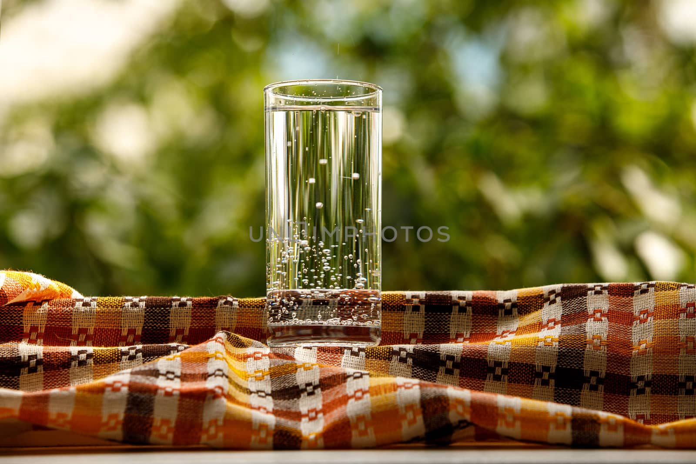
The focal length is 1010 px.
Size-wise, of the drinking glass at column 322, row 213 and the glass rim, the bigger one is the drinking glass.
Going straight from the glass rim at column 316, row 98 to the glass base at column 323, row 335 covers 5 inches.
The actual length of the glass base is close to 2 inches.
Relative to the camera, the glass rim sits at a depth of 21 inches.
